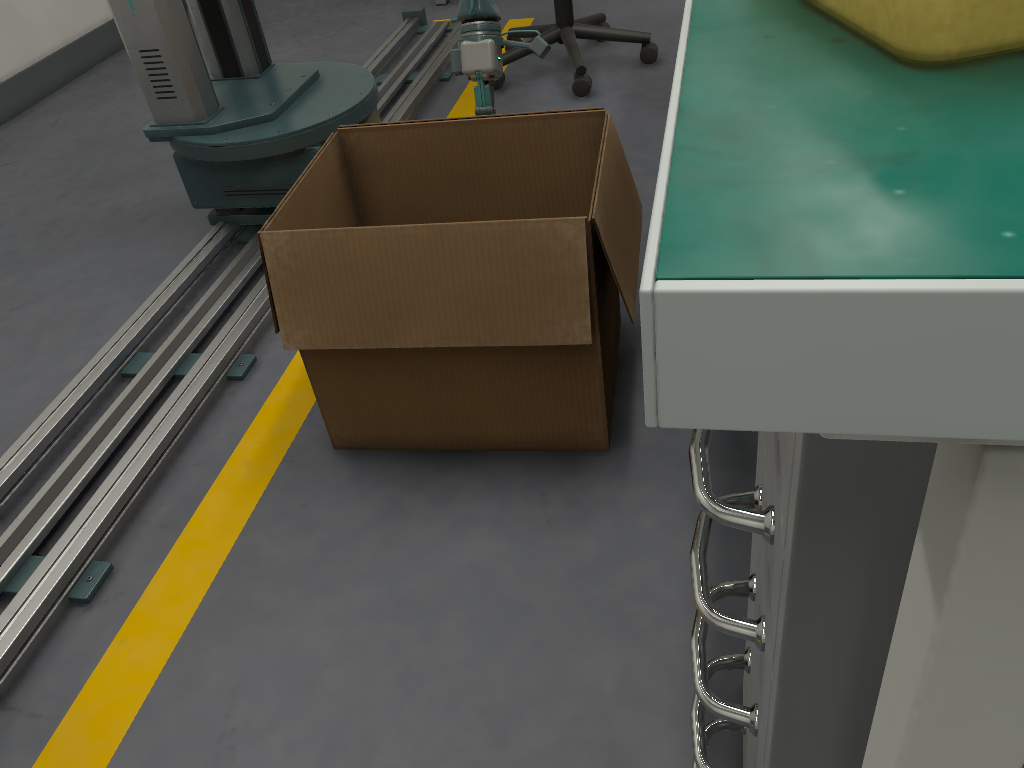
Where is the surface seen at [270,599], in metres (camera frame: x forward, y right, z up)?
(1.057, -0.294, -0.262)

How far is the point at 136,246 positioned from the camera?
186.9cm

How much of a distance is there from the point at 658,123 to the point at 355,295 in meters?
1.215

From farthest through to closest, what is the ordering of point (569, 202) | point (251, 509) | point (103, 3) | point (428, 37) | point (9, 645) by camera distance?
point (103, 3) > point (428, 37) > point (569, 202) > point (251, 509) > point (9, 645)

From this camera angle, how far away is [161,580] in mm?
1103

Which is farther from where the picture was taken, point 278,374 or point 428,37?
point 428,37

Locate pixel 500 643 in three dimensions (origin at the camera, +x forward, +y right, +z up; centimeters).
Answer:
(96.5, -1.3, -28.8)

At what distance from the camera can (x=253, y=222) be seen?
1.802 meters

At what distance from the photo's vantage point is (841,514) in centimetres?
33.1

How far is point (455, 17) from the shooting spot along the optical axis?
2.921 m

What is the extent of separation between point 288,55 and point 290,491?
2075 mm

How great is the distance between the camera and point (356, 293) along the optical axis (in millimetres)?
1043

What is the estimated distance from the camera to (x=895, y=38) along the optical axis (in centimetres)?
17.0

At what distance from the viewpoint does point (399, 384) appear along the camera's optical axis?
1.160m

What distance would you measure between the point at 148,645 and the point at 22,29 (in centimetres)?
248.0

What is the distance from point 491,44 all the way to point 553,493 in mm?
671

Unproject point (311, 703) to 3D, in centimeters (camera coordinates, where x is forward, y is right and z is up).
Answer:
(93.6, -21.6, -34.4)

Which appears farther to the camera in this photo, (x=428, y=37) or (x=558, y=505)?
(x=428, y=37)

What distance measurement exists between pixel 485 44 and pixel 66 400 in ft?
2.822

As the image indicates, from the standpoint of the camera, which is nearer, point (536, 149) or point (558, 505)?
point (558, 505)

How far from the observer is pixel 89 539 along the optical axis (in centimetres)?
112.4

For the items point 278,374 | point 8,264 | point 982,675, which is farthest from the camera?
point 8,264

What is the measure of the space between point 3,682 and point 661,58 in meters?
2.079
